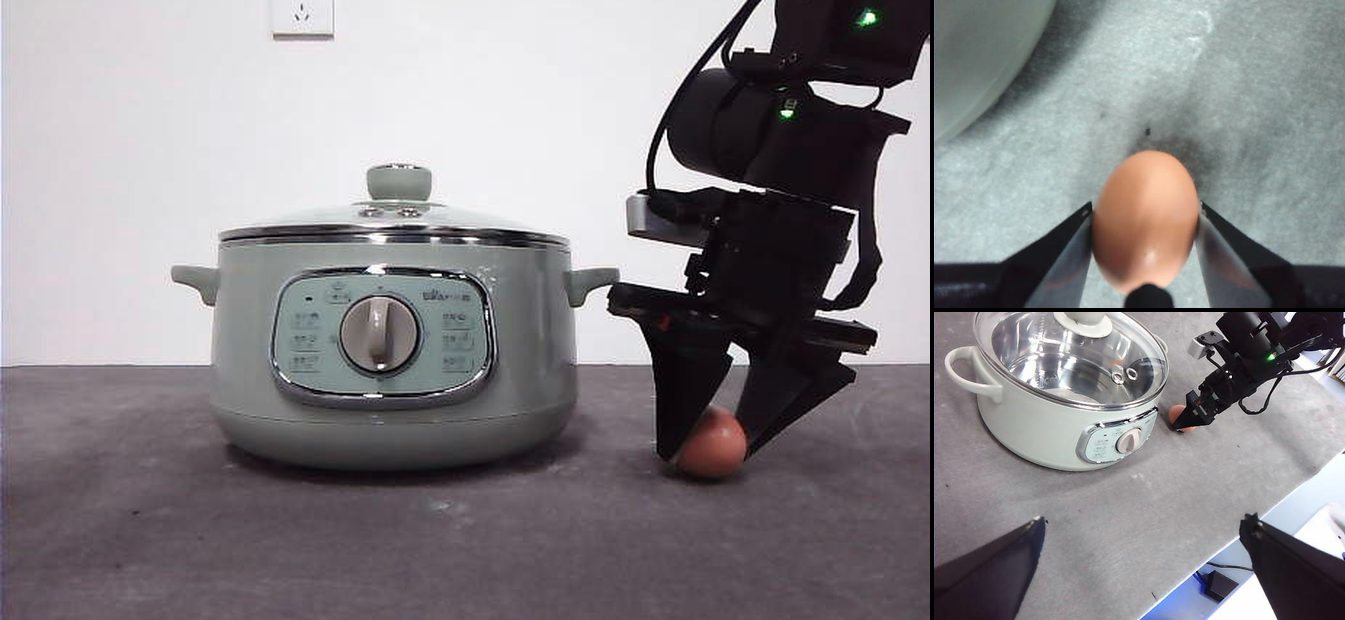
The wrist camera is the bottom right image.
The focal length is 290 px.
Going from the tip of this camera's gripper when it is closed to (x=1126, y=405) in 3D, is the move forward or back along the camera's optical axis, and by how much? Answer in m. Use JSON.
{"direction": "forward", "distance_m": 0.200}

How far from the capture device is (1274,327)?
14.58 inches

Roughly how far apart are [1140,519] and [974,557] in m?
0.324

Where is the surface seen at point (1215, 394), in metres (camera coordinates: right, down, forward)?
(0.112, -0.113, 0.458)

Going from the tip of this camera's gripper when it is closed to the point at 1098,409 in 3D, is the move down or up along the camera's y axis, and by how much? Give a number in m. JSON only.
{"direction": "up", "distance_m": 0.088}

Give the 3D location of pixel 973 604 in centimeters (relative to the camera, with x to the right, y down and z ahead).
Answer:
(-4.9, 4.0, 8.4)

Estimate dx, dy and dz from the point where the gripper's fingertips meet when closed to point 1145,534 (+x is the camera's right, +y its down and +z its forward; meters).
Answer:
(0.002, 0.067, 0.264)

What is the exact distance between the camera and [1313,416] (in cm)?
75.5

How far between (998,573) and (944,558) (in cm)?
27.0

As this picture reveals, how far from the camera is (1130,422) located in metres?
0.347

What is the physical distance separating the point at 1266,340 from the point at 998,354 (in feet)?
1.090

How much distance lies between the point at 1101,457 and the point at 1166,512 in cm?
13.3

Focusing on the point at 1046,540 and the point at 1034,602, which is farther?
the point at 1046,540

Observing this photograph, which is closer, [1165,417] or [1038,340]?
[1038,340]

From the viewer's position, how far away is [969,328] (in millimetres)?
525

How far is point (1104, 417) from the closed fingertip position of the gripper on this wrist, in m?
0.212

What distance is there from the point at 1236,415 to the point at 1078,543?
454 mm

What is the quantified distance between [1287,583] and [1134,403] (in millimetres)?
273

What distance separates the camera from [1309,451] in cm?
65.3

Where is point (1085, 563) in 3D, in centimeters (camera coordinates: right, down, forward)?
(-7.0, 11.6, 34.8)

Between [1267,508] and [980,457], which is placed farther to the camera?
[1267,508]

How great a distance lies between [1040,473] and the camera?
1.312 feet

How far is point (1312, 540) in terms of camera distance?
19.00 inches

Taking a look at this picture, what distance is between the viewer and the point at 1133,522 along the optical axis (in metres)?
0.403

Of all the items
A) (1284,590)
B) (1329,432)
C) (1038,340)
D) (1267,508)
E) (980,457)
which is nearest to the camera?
(1284,590)

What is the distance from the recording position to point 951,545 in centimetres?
31.3

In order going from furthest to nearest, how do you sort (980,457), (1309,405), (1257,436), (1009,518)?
(1309,405) → (1257,436) → (980,457) → (1009,518)
